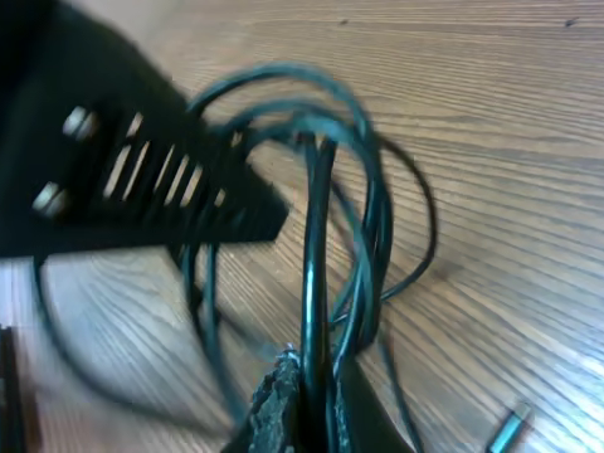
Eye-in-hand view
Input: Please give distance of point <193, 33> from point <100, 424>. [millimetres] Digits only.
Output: 679
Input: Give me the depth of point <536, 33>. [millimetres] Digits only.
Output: 309
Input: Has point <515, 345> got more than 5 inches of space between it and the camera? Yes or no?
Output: yes
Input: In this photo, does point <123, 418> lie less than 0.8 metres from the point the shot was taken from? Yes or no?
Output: yes
